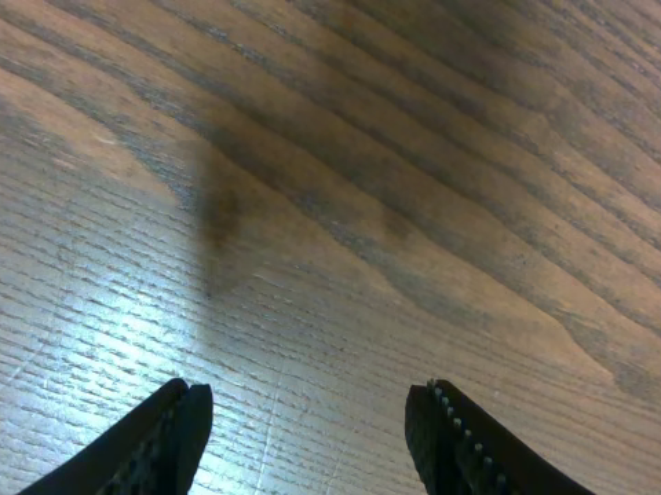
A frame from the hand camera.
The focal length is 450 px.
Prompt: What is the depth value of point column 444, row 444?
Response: Approximately 8 centimetres

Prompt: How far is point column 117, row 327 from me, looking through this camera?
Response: Approximately 13 centimetres

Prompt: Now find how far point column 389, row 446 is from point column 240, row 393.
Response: Approximately 5 centimetres

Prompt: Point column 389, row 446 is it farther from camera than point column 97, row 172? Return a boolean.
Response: True

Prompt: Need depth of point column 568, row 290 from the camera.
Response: Approximately 15 centimetres

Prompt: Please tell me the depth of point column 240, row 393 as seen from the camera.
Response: Approximately 14 centimetres

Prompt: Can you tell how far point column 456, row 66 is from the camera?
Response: Approximately 13 centimetres

